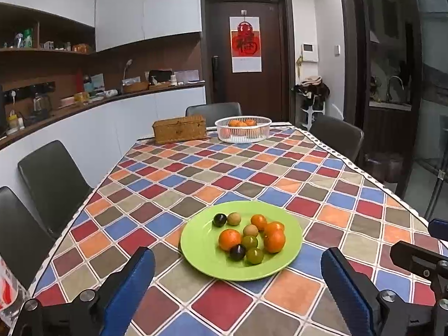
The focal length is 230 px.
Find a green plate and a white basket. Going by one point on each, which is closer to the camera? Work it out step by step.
Green plate: pixel (204, 258), depth ≈ 36.0 cm
White basket: pixel (243, 130), depth ≈ 90.7 cm
Comparison: 36.0 < 90.7
Answer: green plate
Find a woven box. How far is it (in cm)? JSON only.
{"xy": [180, 129], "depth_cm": 100.7}
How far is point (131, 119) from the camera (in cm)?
187.1
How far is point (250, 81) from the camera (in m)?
2.334
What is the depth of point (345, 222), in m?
0.440
